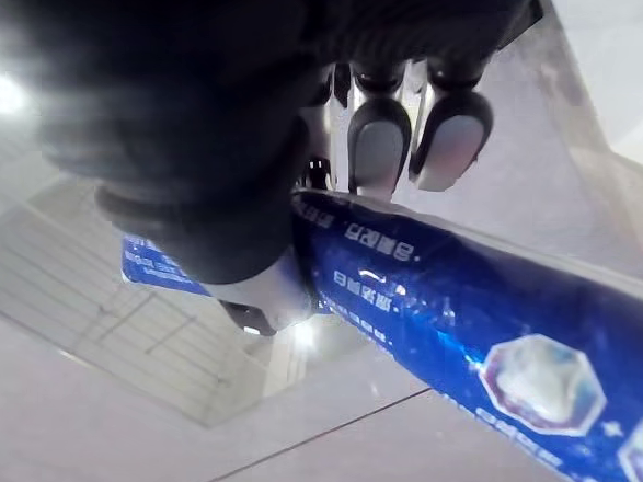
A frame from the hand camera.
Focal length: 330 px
<question>The spot at (433, 123) or the spot at (264, 178): which one is farther away from the camera? Answer in a sentence.</question>
<answer>The spot at (433, 123) is deeper.</answer>
<question>The spot at (549, 302) or the spot at (167, 59): which one is farther away from the camera? Answer in a sentence.</question>
<answer>The spot at (549, 302) is deeper.</answer>
<question>distance camera the tube at (464, 322)
Answer in centimeters. Tell me briefly.</question>
<answer>Maybe 7.2 cm.</answer>
